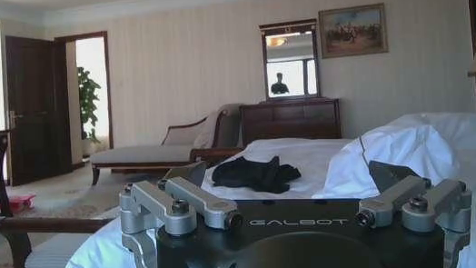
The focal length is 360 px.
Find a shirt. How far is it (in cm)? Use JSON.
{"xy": [255, 173], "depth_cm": 134.8}
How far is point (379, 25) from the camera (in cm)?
431.1
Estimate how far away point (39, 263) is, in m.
1.307
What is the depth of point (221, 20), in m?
4.771
